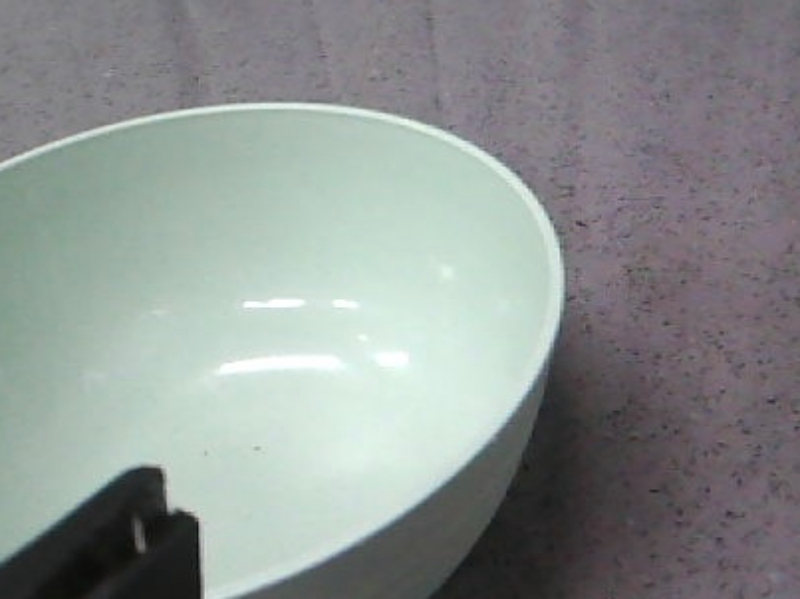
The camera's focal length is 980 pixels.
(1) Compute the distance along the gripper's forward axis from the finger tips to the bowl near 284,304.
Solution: 22.9 cm
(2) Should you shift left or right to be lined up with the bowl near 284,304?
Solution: left
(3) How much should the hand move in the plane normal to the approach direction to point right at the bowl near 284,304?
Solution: left: 7.7 cm and down: 6.9 cm
